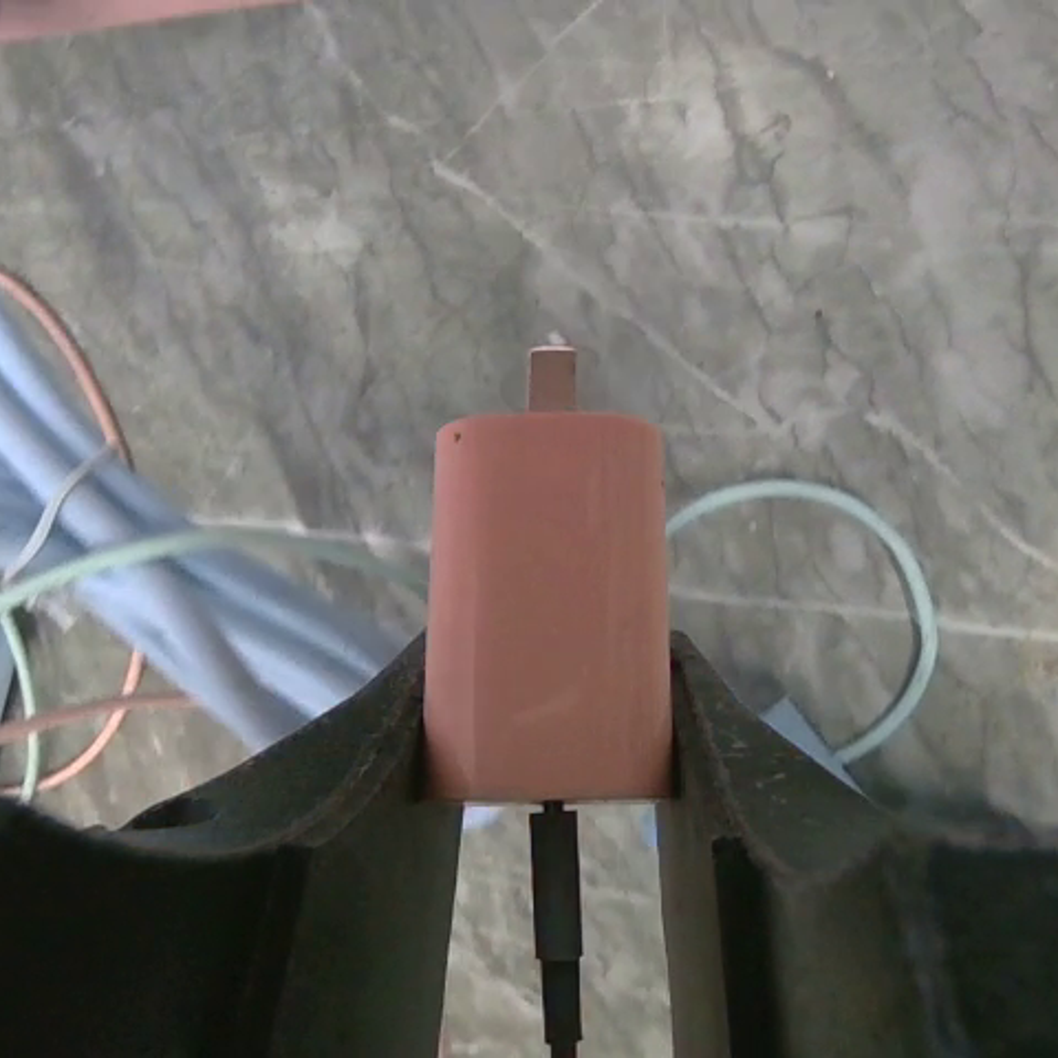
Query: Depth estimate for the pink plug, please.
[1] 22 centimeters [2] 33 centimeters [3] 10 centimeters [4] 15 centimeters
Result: [3] 10 centimeters
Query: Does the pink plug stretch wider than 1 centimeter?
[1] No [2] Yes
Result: [2] Yes
